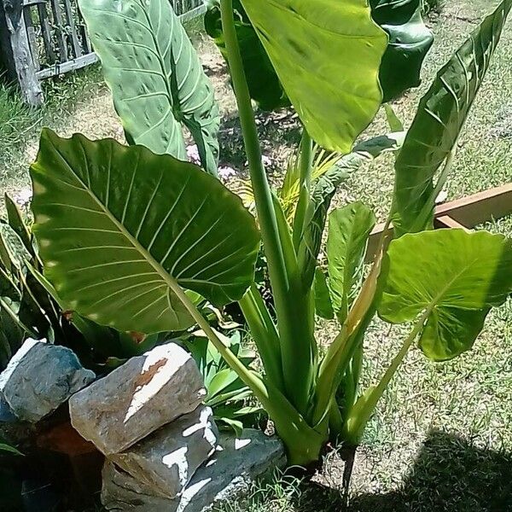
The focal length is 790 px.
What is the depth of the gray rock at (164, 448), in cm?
189.6
